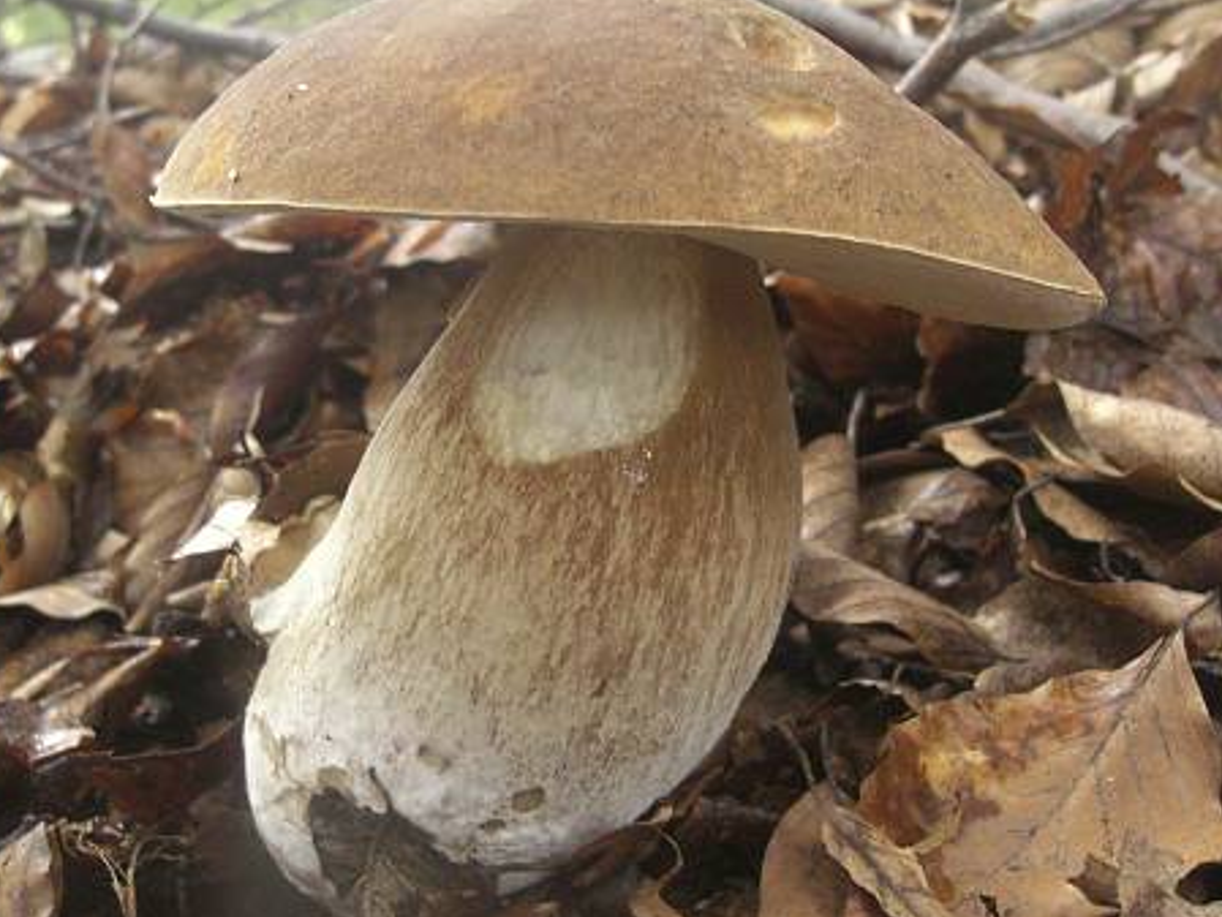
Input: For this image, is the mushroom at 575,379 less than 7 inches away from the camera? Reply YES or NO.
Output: NO
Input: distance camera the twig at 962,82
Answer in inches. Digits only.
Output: 16.0
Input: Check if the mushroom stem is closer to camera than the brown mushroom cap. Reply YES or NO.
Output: NO
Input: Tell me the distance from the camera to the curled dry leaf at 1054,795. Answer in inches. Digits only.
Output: 9.5
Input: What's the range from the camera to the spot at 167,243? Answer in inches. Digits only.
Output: 16.0
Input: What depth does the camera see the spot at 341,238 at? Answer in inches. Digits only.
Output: 16.4
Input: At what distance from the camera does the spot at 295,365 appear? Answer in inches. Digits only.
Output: 14.9
